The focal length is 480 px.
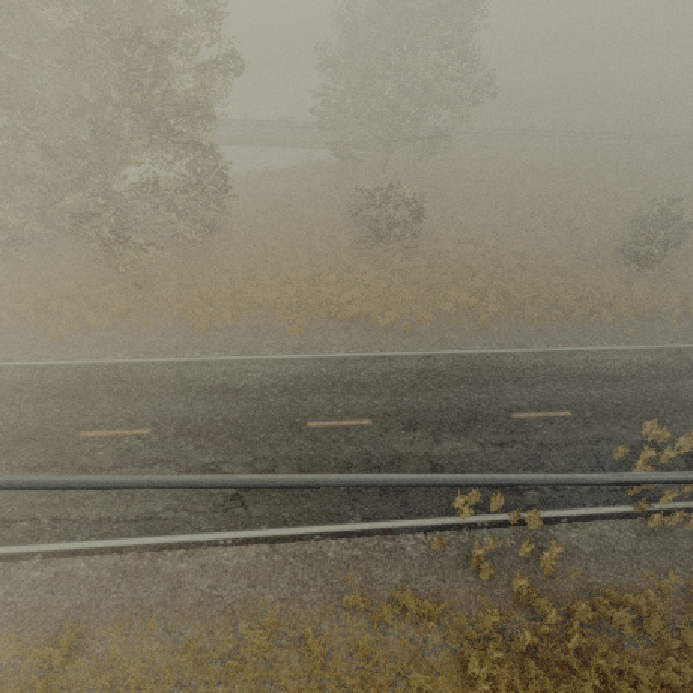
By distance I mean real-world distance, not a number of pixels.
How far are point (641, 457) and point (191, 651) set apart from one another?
48.8 ft

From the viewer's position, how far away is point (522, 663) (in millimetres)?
12410

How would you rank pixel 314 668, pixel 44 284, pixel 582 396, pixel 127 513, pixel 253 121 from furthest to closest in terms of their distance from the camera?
pixel 253 121, pixel 44 284, pixel 582 396, pixel 127 513, pixel 314 668

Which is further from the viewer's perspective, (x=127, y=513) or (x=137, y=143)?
(x=137, y=143)

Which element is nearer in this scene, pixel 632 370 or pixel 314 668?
pixel 314 668

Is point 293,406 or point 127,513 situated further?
point 293,406

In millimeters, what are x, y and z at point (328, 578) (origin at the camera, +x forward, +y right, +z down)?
(13088, -540, 6042)

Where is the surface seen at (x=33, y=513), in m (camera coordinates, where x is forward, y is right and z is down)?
(12.85, -8.72, 4.64)

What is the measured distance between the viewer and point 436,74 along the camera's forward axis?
28.2 metres

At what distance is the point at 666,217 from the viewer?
1180 inches

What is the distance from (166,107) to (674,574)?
2102 cm

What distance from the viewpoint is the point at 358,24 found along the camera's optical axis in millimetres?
27199

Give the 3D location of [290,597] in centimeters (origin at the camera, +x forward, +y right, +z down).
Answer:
(1257, -147, 634)

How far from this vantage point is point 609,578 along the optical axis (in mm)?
14343

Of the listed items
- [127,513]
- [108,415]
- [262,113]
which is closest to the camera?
[127,513]

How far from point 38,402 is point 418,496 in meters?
12.9

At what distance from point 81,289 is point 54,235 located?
448 centimetres

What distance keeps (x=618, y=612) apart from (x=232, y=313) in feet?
53.6

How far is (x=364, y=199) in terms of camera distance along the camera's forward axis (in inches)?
1088

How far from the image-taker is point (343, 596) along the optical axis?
12.8m
